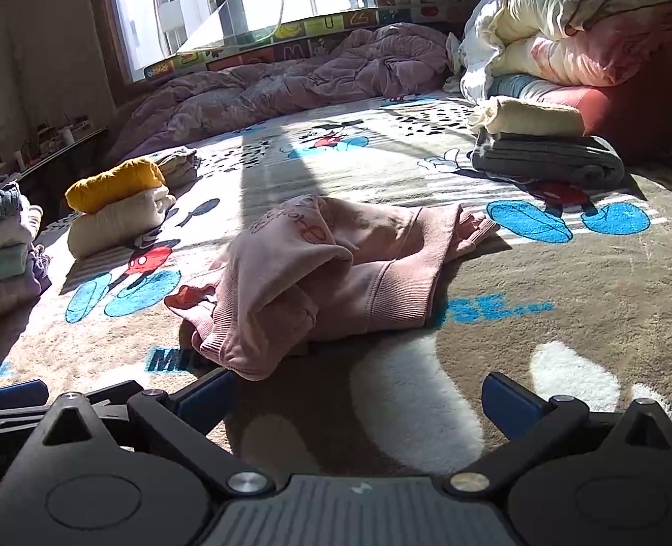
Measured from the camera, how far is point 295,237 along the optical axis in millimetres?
287

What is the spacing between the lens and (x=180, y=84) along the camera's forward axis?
5.057ft

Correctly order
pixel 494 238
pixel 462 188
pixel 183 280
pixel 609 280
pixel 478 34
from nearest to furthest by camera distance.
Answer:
pixel 609 280 → pixel 494 238 → pixel 183 280 → pixel 462 188 → pixel 478 34

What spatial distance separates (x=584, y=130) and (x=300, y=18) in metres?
1.519

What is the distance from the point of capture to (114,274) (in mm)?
512

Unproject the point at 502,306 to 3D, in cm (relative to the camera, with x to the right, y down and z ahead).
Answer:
(14.0, 2.8, 29.7)

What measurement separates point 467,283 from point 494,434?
0.512 ft

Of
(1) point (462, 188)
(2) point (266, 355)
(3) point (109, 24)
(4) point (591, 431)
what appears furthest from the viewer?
(3) point (109, 24)

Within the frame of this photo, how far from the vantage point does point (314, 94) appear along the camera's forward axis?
1.415 m

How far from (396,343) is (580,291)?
0.175 meters

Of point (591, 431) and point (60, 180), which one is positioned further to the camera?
point (60, 180)

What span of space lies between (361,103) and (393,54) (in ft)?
1.150

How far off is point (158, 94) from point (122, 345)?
64.34 inches

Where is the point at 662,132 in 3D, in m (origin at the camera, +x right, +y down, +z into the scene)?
(0.576, -0.259, 0.453)

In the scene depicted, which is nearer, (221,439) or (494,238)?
(221,439)

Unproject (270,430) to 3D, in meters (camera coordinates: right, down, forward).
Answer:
(-0.048, 0.111, 0.251)

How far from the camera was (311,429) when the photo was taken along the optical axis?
245 mm

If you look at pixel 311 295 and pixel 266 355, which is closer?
pixel 266 355

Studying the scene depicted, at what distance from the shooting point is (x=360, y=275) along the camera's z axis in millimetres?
332

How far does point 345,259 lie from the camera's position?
29.8 centimetres

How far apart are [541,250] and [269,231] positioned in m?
0.270

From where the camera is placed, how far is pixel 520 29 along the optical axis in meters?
0.727

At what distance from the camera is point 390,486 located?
0.054 m
